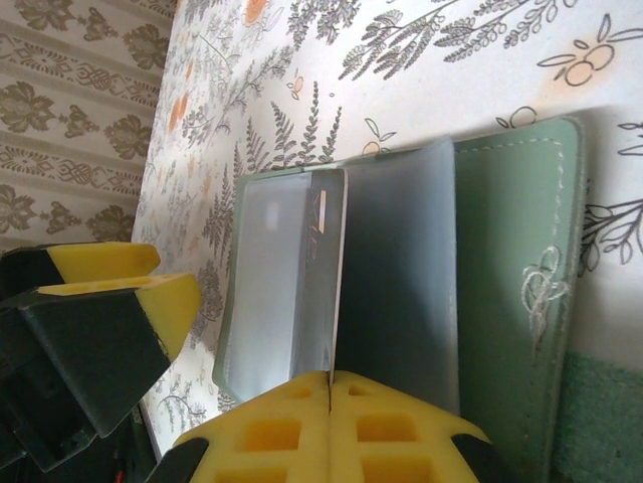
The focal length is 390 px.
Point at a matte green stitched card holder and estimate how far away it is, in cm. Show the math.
Location: (520, 176)
Edge pixels: (458, 300), (570, 300)
Span in the image = 570 - 458 = 112 px
Real span ≈ 2.4 cm
Distance from the camera = focal length * real span / span in the image = 390 * 2.4 / 112 = 8.4 cm
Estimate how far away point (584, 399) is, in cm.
6.8
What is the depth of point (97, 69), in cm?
56.8
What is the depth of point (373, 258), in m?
0.114
